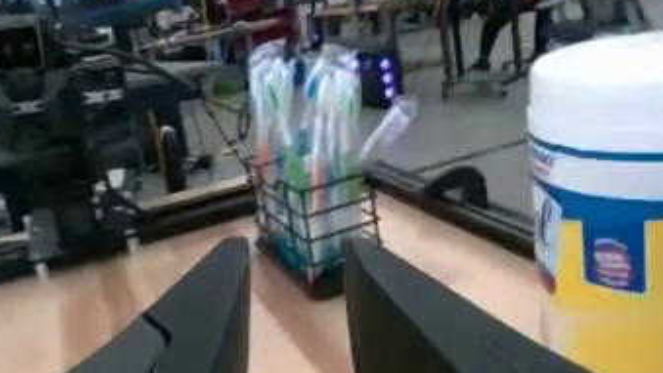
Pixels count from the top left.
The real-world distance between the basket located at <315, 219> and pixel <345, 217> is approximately 0.028 metres.
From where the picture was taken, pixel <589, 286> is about 0.295 metres away.
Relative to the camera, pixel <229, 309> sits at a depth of 0.077 metres.
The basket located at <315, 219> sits 0.552 metres from the camera.
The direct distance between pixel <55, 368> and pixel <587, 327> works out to 0.401 metres.
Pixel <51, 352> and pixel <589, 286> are 0.432 metres apart.
